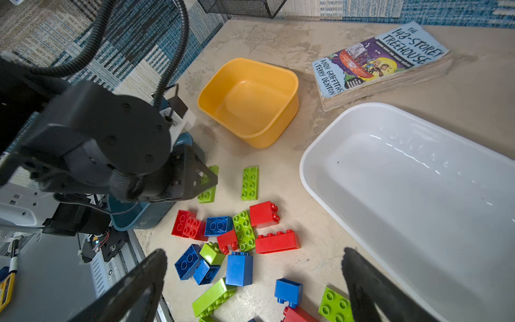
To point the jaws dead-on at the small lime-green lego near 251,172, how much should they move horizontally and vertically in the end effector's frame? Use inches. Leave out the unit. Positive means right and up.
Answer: (-0.4, -4.2)
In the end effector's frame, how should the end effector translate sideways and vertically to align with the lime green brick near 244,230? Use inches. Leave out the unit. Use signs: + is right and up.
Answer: (-0.8, -6.6)
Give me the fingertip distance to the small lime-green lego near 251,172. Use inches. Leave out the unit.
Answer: 11.4
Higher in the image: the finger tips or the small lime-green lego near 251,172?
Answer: the small lime-green lego near 251,172
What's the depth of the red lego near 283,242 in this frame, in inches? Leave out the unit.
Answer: 10.9
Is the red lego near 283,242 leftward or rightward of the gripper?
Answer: right
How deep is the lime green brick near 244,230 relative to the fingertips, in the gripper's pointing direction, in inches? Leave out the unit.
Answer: 7.0
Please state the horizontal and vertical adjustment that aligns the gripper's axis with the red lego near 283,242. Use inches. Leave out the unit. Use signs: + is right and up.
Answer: (1.7, -5.5)
